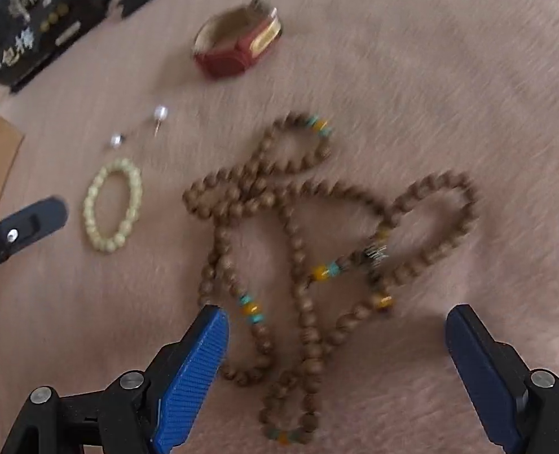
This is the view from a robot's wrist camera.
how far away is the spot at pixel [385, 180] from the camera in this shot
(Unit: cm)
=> Depth: 13.5 cm.
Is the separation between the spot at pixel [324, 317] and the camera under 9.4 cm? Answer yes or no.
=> No.
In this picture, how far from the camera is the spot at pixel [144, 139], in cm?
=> It's 20.6 cm away.
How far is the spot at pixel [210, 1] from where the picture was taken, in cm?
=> It's roughly 24.8 cm from the lens.
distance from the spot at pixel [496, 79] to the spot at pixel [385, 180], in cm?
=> Roughly 7.7 cm in a straight line.
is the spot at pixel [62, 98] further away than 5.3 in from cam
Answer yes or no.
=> Yes.
